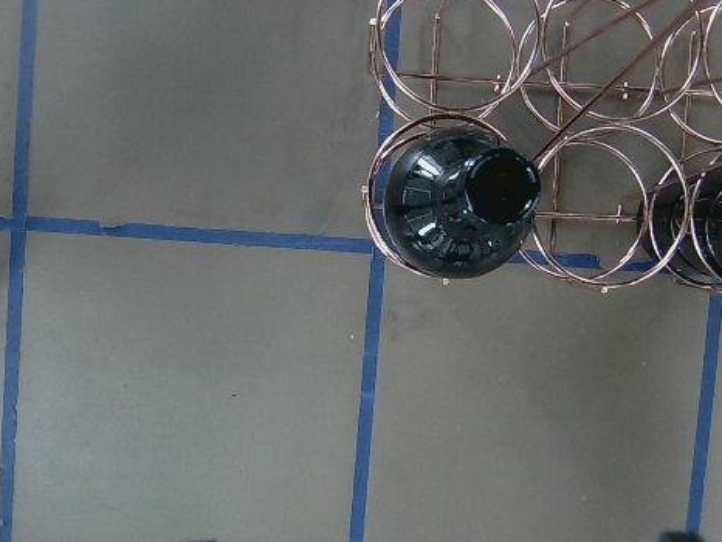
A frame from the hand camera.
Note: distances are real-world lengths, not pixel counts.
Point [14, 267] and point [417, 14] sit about 32.1 centimeters from each other.
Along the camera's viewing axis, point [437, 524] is 49.7 centimeters out.
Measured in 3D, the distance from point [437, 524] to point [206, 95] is 33.5 centimeters.
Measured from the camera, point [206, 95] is 48.6 centimeters away.
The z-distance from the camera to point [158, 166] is 48.9 centimeters.
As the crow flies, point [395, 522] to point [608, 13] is 37.9 centimeters.
